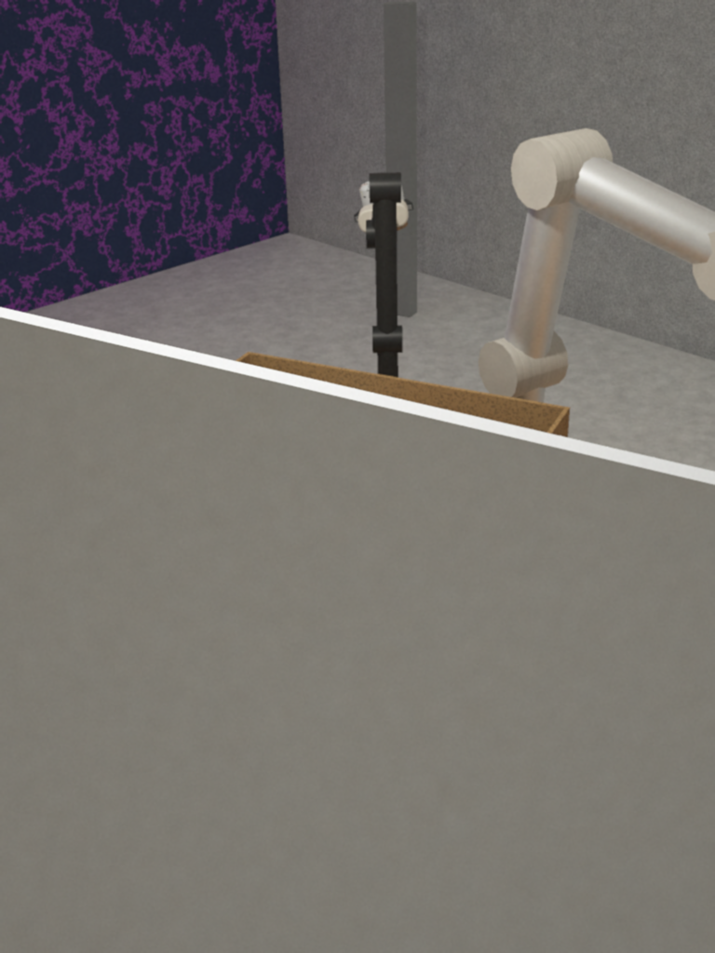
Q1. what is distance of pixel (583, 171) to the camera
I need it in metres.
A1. Estimated at 1.69 meters.

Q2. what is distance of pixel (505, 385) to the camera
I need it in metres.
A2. Estimated at 1.93 meters.

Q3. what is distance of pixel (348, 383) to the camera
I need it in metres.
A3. Estimated at 1.95 meters.

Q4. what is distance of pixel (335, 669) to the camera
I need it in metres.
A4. Estimated at 1.16 meters.

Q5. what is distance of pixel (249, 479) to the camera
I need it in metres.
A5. Estimated at 1.10 meters.

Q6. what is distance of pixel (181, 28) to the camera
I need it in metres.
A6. Estimated at 5.36 meters.

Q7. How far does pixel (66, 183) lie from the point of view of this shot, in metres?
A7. Somewhere near 5.22 meters.

